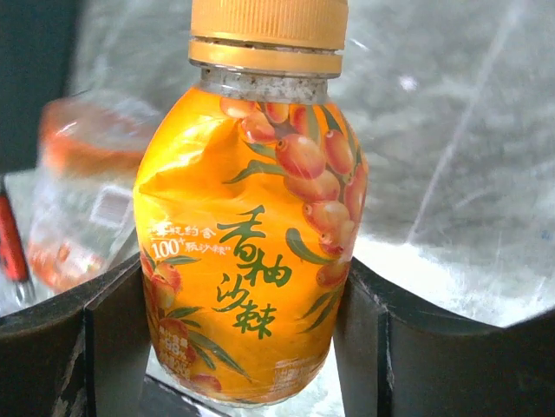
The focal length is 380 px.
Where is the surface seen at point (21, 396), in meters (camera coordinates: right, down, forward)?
(-0.032, 0.023, 0.045)

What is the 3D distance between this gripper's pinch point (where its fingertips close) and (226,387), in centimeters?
5.6

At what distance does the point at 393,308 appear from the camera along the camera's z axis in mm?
83

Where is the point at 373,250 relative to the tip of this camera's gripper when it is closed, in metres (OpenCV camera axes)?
(0.061, 0.003, 0.044)

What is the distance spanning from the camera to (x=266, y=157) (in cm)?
8.4

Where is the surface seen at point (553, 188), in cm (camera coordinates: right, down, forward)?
(10.7, -0.8, 14.9)

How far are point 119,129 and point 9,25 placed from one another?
4.72 inches

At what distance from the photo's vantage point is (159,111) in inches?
10.08

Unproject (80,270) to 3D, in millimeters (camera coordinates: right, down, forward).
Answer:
(-155, 49, 288)

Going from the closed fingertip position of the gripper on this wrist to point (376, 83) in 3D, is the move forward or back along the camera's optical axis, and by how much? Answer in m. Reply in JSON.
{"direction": "forward", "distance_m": 0.028}

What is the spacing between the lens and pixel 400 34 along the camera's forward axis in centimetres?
16.8

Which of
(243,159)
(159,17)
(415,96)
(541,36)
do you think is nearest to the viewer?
(243,159)

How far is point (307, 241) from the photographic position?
0.089m

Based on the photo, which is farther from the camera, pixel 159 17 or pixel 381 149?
pixel 159 17

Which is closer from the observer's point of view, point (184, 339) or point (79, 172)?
point (184, 339)

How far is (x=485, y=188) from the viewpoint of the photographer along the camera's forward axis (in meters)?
0.162

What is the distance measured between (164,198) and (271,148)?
0.089 feet

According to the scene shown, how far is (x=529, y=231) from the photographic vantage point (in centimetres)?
15.6

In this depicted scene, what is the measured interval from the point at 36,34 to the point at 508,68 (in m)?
0.297

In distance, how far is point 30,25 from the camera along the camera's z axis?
0.256m

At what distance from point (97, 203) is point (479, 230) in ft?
0.733

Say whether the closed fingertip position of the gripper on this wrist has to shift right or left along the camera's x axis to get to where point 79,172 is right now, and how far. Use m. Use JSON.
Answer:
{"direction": "left", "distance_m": 0.110}

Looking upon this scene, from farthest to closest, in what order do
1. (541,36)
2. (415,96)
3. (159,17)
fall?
1. (159,17)
2. (415,96)
3. (541,36)

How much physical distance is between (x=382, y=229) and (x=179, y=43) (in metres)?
0.171

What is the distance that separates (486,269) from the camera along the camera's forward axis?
0.167 meters

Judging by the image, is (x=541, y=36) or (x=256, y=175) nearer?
(x=256, y=175)

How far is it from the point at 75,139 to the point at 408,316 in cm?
20.2
